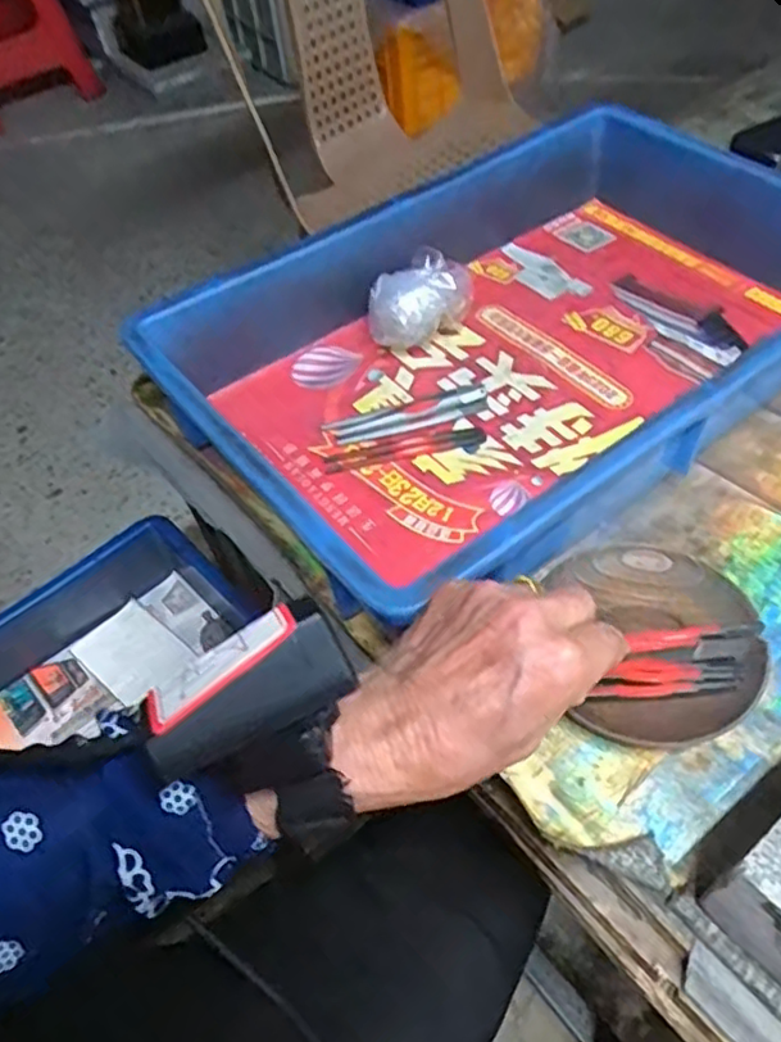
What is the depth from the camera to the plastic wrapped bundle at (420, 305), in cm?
53.3
